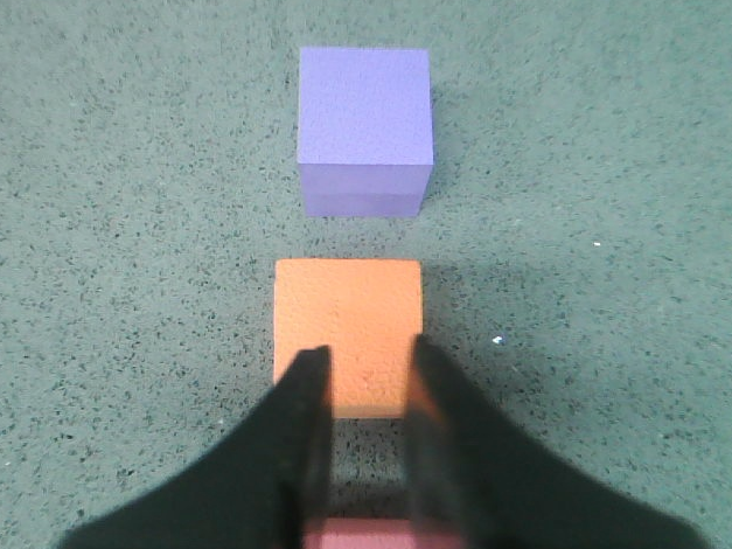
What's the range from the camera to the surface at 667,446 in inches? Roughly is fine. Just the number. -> 11
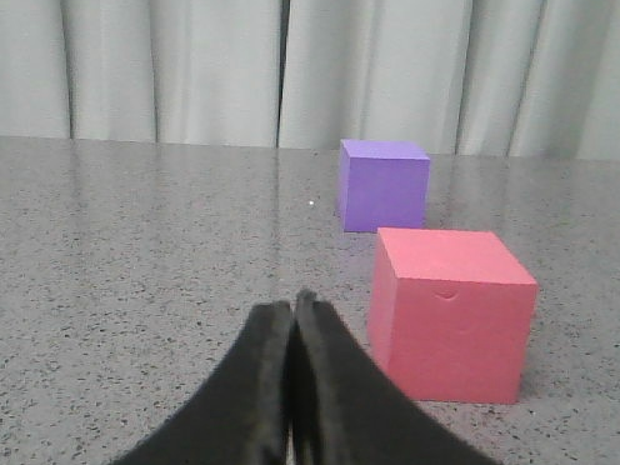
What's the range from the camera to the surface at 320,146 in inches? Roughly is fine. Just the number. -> 29
